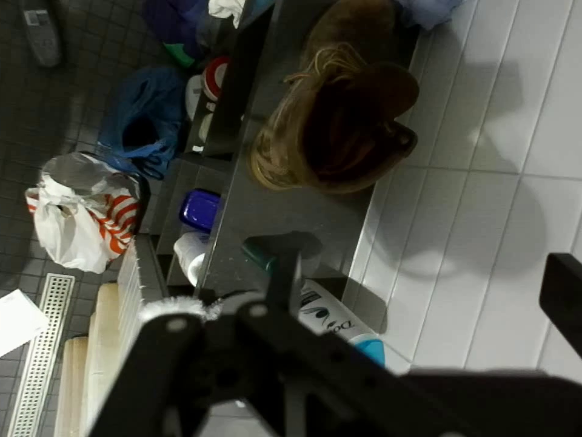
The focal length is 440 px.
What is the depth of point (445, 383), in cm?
9.2
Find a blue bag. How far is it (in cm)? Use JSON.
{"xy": [158, 101], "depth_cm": 112.5}
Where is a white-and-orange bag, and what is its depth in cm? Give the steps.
Location: (70, 228)
Edge pixels: (54, 262), (105, 164)
Size in the image = sqrt((105 - 54)^2 + (262 - 164)^2) = 110 px
Physical size ≈ 29.0 cm
Depth = focal length * physical size / size in the image = 440 * 29.0 / 110 = 116.0 cm
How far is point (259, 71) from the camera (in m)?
0.572
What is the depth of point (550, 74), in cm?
42.9
